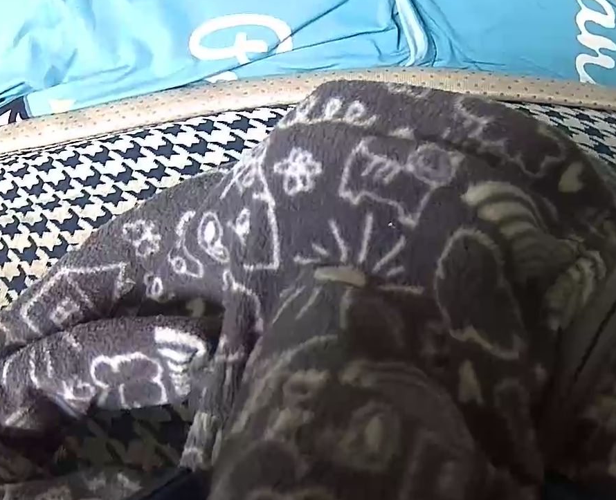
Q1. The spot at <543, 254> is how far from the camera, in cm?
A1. About 12.9 cm from the camera.

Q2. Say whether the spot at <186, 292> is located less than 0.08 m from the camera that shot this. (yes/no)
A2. no

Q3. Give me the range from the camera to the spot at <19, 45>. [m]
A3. Estimated at 0.380 m.

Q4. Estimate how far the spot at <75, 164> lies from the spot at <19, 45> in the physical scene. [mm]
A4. I'd say 149 mm.

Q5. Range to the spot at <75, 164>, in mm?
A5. It's roughly 355 mm from the lens.

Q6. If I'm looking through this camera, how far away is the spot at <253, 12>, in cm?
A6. I'd estimate 37.4 cm.

